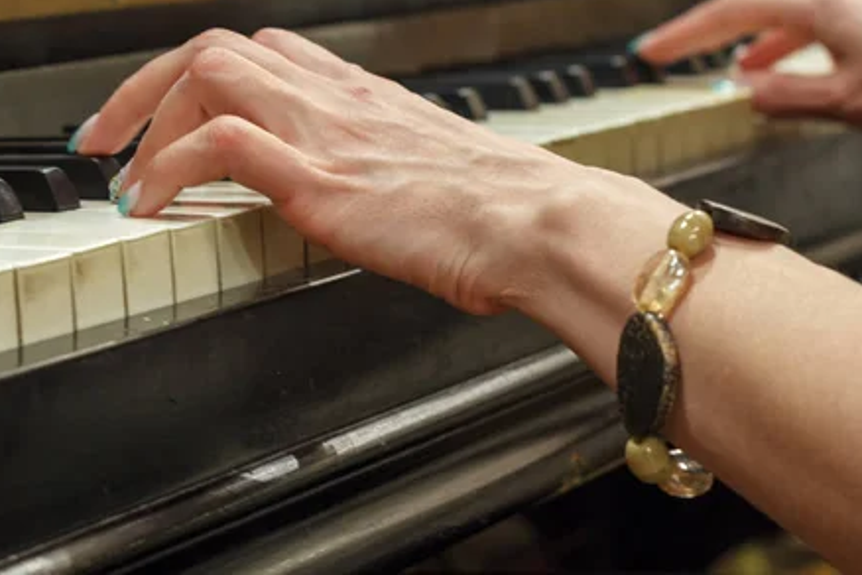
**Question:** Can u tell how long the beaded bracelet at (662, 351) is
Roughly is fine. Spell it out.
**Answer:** seventy-six millimetres

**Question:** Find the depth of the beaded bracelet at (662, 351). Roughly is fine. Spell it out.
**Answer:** six hundred fifty-three millimetres

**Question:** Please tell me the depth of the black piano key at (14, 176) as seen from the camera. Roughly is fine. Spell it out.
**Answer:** seven hundred seventeen millimetres

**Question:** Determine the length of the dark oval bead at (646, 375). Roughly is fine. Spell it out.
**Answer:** thirty-three millimetres

